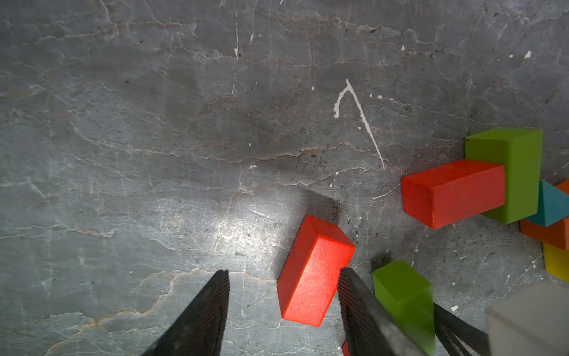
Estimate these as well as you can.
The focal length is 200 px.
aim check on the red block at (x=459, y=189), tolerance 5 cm no
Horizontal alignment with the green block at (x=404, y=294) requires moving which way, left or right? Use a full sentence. Relative to my fingers, the green block at (x=404, y=294) is on my right.
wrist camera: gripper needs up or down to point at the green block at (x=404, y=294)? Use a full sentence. Judging by the wrist camera, the tool tip reaches alignment with the green block at (x=404, y=294) by moving down.
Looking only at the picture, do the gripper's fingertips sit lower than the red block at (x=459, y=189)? Yes.
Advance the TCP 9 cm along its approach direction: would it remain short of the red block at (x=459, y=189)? no
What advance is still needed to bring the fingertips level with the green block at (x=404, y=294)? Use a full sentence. The gripper's remaining advance to be level with the green block at (x=404, y=294) is 2.5 cm.
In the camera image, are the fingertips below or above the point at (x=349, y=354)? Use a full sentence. The fingertips appear above the point at (x=349, y=354) in the camera image.
